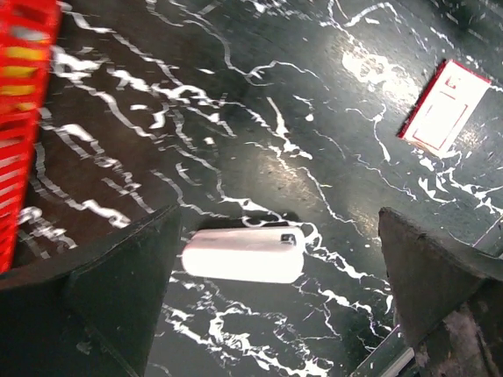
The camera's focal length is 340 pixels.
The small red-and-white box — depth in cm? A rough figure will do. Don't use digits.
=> twenty-seven centimetres
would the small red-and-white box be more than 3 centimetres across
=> yes
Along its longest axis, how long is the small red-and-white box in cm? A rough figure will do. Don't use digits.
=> seven centimetres
